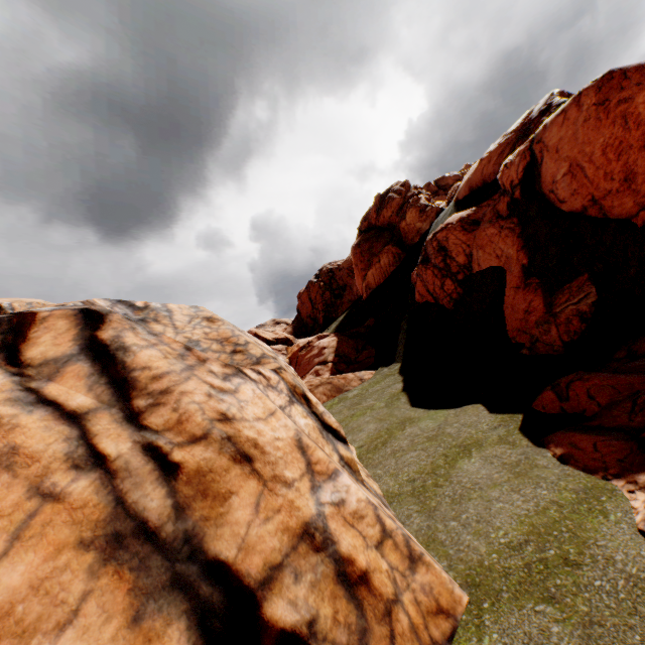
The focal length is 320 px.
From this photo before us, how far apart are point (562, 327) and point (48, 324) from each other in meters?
14.1

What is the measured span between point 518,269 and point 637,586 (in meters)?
11.4

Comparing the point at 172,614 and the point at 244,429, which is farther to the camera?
the point at 244,429

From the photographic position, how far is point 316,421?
742cm

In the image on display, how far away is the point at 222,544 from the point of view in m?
3.90

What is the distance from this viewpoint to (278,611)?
3.73 metres

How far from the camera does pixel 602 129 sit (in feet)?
33.7

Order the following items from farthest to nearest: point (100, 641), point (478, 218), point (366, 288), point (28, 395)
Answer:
point (366, 288) → point (478, 218) → point (28, 395) → point (100, 641)

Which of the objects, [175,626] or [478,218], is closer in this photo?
[175,626]

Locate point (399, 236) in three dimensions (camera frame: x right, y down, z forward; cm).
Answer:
(781, -873, 3269)

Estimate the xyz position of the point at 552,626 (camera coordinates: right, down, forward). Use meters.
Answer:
(3.03, 4.00, 4.24)

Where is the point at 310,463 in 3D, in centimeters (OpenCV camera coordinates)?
(-20, 246, 563)

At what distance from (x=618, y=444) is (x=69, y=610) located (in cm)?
899

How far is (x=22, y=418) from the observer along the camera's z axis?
3873 mm

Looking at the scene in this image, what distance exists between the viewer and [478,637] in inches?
175

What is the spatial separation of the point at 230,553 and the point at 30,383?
3437 millimetres

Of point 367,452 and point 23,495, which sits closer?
point 23,495

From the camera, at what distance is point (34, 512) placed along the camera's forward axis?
3266 millimetres

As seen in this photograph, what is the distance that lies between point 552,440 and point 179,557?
8.18 metres

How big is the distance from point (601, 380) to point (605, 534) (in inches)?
173

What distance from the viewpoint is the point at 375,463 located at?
9836mm

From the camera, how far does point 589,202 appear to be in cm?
1111

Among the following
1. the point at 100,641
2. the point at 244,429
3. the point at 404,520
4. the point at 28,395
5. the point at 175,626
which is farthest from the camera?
the point at 404,520
